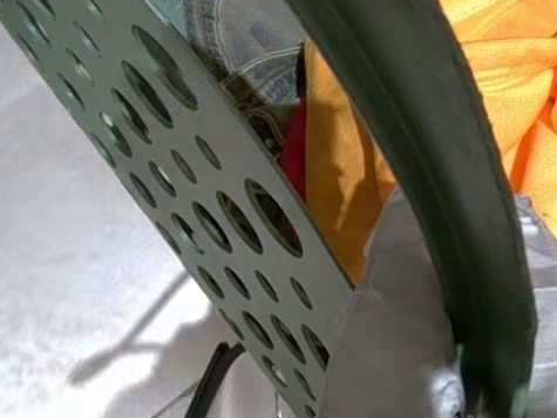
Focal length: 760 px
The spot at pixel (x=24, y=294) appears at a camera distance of 76.6 cm.
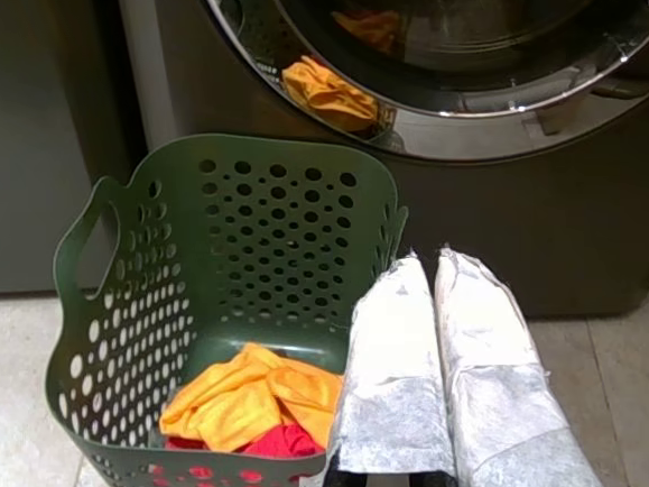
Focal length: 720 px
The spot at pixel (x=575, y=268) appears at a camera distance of 96.9 cm.
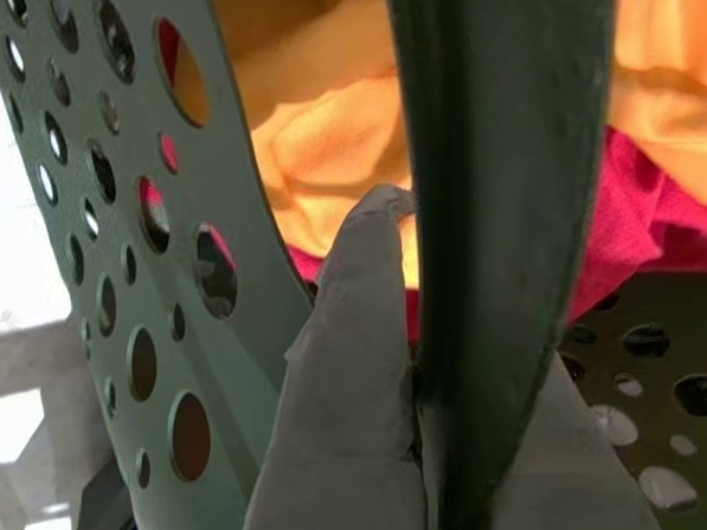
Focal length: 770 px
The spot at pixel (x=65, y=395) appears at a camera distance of 61.9 cm.
